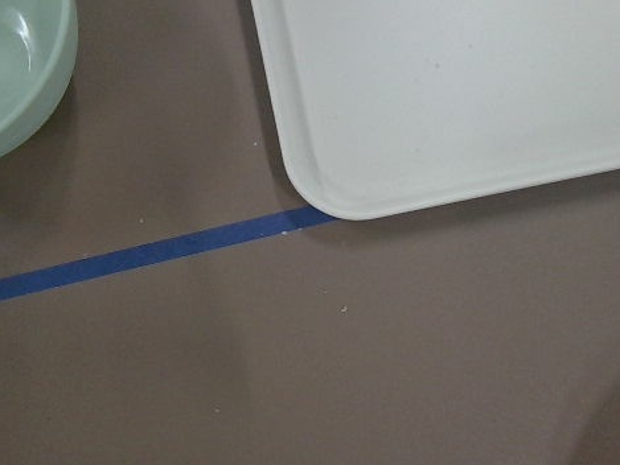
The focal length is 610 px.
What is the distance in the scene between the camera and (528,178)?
0.934ft

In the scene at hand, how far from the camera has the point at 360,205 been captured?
0.284m

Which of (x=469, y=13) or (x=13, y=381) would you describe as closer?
(x=13, y=381)

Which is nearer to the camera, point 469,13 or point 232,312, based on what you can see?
point 232,312

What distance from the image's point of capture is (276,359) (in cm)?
28.0

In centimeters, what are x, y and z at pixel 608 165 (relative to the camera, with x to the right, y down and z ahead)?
(13.6, -3.0, 28.4)

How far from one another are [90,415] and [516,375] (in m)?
0.194

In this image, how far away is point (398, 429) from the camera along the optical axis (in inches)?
10.81

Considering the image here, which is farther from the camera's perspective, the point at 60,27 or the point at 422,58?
the point at 422,58

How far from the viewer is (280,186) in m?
0.292

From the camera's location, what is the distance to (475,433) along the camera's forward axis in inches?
10.79

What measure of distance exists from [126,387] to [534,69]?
24.5 centimetres

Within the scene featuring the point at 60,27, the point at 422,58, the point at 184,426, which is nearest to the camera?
the point at 60,27

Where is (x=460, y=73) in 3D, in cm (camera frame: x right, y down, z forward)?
(7.3, -7.7, 30.0)

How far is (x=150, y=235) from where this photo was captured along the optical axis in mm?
289

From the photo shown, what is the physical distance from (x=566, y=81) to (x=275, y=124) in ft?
0.464

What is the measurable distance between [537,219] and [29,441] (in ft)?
0.836

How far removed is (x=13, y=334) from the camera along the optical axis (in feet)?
0.922

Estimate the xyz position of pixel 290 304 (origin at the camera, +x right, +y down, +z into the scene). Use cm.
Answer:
(-0.9, 3.3, 28.4)

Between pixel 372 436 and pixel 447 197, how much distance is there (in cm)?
11.3

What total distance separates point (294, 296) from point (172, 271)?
0.058 meters

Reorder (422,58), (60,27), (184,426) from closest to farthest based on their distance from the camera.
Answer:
(60,27) < (184,426) < (422,58)

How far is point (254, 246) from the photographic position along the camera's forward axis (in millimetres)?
288
